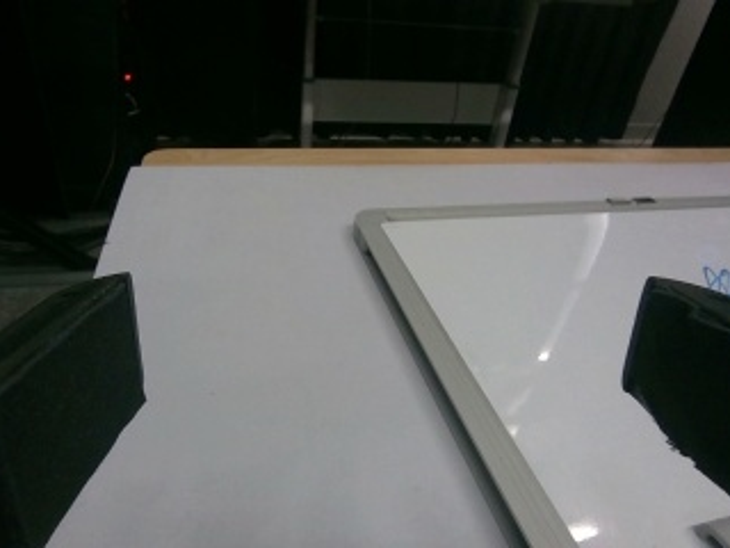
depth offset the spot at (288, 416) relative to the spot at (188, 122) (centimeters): -159.4
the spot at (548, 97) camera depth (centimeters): 207.3
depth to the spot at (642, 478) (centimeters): 20.2
